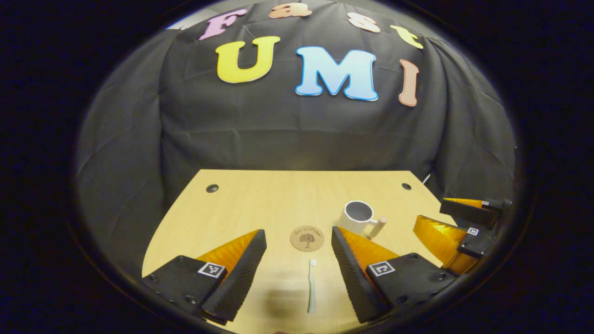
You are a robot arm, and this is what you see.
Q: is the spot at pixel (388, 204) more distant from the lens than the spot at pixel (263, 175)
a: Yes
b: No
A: b
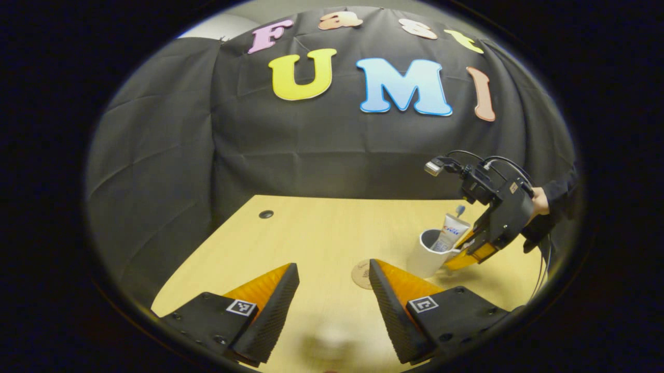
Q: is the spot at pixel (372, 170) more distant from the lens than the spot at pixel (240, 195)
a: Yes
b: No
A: b
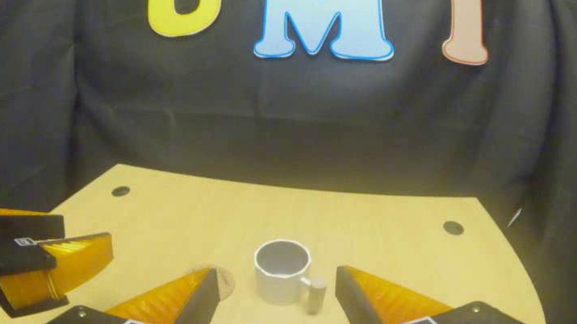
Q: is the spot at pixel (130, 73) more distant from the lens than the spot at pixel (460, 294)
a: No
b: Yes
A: b
